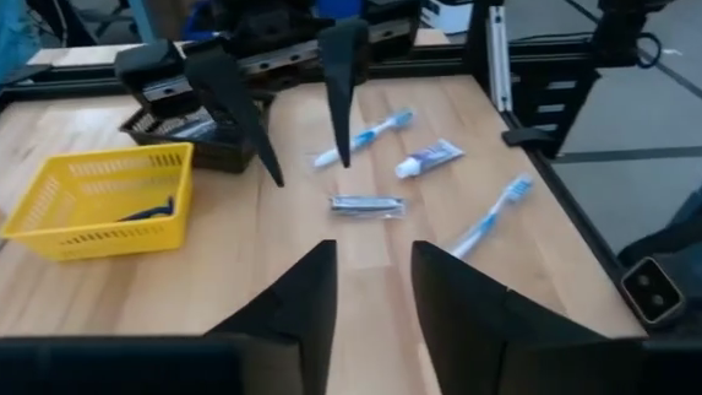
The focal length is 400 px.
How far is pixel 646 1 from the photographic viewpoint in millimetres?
577

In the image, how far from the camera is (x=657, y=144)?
1.85m

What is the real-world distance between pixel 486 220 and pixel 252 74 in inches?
10.88

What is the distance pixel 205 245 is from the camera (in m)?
0.39

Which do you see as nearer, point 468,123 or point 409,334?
point 409,334

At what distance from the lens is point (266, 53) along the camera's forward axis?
241 millimetres

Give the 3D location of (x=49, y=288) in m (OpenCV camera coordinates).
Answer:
(-0.279, 0.084, 0.357)

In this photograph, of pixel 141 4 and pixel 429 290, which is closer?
pixel 429 290

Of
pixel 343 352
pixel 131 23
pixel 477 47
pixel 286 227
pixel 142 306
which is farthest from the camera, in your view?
pixel 131 23

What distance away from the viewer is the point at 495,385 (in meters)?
0.06

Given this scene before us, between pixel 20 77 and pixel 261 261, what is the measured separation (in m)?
0.54

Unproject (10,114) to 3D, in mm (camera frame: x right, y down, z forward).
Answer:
(-498, -121, 558)

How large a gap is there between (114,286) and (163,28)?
88.43 inches

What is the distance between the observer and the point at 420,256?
0.10 m

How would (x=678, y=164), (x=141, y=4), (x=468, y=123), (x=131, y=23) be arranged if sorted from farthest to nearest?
(x=131, y=23), (x=141, y=4), (x=678, y=164), (x=468, y=123)

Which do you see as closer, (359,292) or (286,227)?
(359,292)

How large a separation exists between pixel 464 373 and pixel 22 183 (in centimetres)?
56.4

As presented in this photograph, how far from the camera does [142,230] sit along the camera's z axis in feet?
1.16

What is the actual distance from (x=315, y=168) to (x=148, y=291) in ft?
0.73

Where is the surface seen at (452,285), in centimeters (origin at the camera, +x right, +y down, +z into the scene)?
(2.0, 1.7, 7.7)

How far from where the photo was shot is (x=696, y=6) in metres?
3.06

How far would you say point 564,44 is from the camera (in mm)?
674

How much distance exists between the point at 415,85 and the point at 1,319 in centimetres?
56.9
